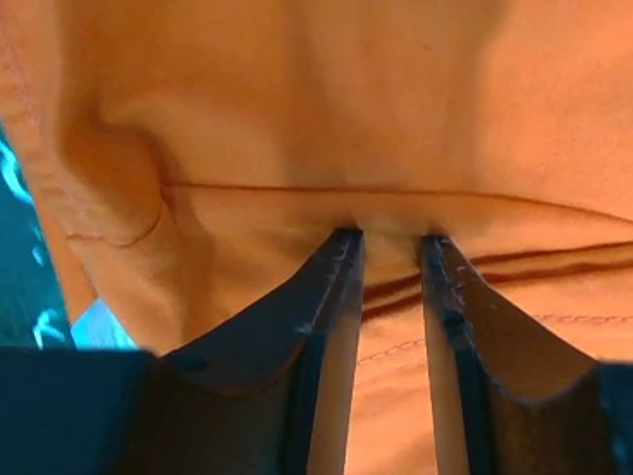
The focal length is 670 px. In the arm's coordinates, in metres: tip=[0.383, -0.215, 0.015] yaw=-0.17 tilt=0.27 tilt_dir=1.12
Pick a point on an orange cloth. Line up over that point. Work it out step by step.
Orange cloth: at (250, 33)
Spot straight below the gripper: (387, 246)
Offset right in the picture ≈ -0.023 m
Offset up in the picture ≈ 0.054 m
Picture right, in the arm's axes = (cos(yaw), sin(yaw)) = (cos(-0.17), sin(-0.17)) = (0.986, -0.169)
Picture up, in the arm's axes = (-sin(yaw), cos(yaw)) = (0.169, 0.986)
Move = offset right · picture right + offset up · picture up = -0.023 · (0.986, -0.169) + 0.054 · (0.169, 0.986) = (-0.014, 0.057) m
Target = tip + move = (0.383, -0.215) + (-0.014, 0.057) = (0.369, -0.158) m
Length of the move = √((-0.014)² + 0.057²) = 0.059 m
Lined up already (within 0.02 m)? 0.059 ≥ 0.02, so no
